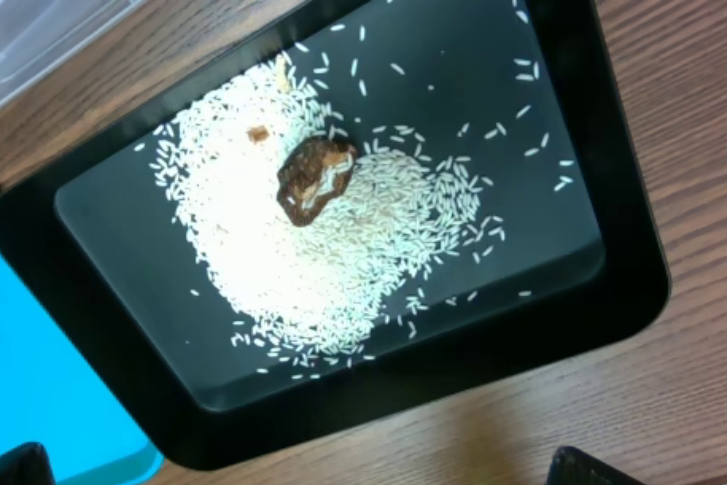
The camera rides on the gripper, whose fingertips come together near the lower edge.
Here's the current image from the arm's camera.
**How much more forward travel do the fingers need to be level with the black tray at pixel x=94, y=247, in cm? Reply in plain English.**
To be level with the black tray at pixel x=94, y=247, the gripper must still advance 19.6 centimetres.

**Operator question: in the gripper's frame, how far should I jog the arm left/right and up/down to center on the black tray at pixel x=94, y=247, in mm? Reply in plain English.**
In the tool frame, pointing the fingers straight at the black tray at pixel x=94, y=247 calls for a shift of 113 millimetres to the left and 29 millimetres down.

